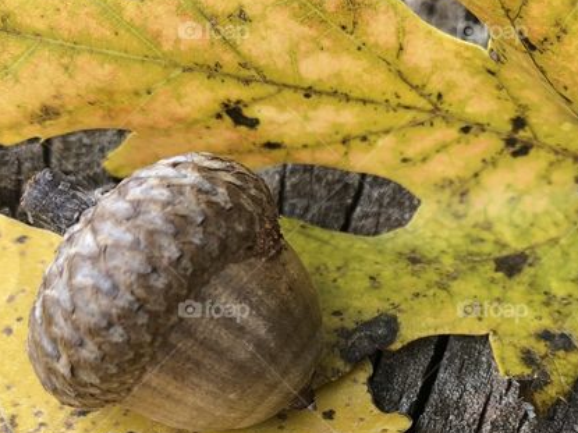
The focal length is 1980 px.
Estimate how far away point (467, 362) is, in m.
0.158
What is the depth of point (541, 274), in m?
0.158
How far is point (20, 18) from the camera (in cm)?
14.8
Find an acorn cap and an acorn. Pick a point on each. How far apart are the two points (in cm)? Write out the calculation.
Acorn cap: pixel (142, 272), depth ≈ 14.2 cm
Acorn: pixel (173, 297), depth ≈ 14.4 cm
Difference in the image plane ≈ 0.3 cm
Depth difference = 14.4 - 14.2 = 0.2 cm
Total distance = sqrt(difference in the image plane^2 + depth difference^2) = sqrt(0.3^2 + 0.2^2) = 0.4 cm
